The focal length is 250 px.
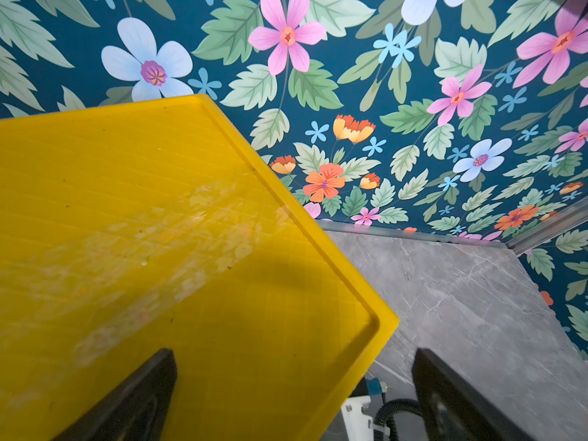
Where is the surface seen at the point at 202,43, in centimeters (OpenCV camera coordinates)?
(-9.4, -17.0, 25.5)

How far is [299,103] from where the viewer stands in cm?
31.3

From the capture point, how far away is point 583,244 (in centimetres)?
54.9

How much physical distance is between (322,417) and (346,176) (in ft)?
1.182

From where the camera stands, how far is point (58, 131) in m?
0.140

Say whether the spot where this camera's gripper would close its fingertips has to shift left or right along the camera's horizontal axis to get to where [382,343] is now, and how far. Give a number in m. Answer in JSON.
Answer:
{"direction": "right", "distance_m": 0.042}

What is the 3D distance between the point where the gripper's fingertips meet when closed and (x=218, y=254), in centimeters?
6.3

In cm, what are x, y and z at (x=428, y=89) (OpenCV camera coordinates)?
(17.3, -15.8, 31.4)

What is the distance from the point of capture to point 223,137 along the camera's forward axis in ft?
0.581

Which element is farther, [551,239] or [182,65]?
[551,239]

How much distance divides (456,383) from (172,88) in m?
0.341

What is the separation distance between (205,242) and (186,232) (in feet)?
0.036

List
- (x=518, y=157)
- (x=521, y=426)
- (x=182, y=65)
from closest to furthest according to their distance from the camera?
(x=182, y=65) → (x=521, y=426) → (x=518, y=157)

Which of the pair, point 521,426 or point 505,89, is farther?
point 521,426

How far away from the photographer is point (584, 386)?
1.475ft

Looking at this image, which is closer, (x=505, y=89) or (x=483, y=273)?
(x=505, y=89)

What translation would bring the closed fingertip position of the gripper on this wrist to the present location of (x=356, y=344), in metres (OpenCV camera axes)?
(0.028, 0.005, 0.023)

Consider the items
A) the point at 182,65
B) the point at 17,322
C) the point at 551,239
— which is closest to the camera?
the point at 17,322

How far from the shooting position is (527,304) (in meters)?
0.521

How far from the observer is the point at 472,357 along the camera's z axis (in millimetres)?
404

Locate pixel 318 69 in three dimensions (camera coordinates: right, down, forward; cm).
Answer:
(2.8, -16.3, 28.5)

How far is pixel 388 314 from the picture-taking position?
13.0 cm

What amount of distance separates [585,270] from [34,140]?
35.67 inches

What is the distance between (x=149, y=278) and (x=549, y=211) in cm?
80.4

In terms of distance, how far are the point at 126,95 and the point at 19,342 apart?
281 mm

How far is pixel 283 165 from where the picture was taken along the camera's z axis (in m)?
0.387

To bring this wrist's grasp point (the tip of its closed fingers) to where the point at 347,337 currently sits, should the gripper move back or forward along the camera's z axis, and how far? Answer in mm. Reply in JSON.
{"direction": "forward", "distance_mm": 24}
